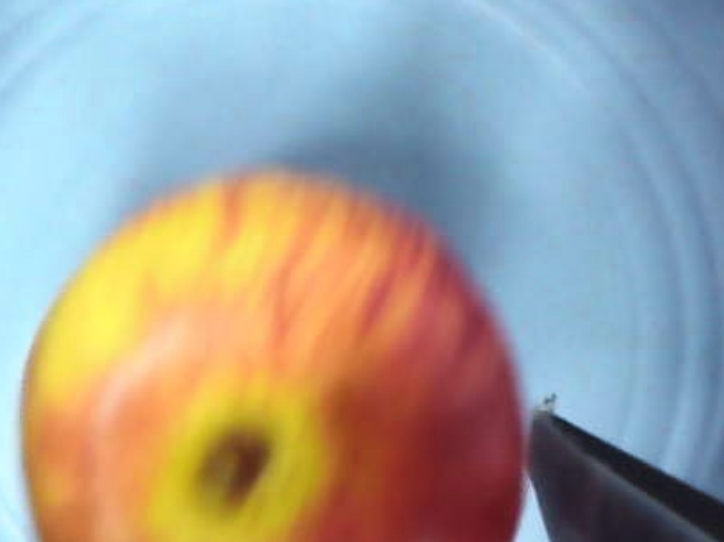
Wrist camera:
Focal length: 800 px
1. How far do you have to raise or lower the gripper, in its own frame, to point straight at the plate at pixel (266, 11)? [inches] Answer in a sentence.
The up/down move of the end effector in its own frame that lines it up with the plate at pixel (266, 11) is 2.5 inches up.
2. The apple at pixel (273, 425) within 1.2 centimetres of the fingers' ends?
No.
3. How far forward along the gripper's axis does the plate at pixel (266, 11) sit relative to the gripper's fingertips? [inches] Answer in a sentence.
The forward offset of the plate at pixel (266, 11) from the gripper's fingertips along the approach axis is 2.2 inches.
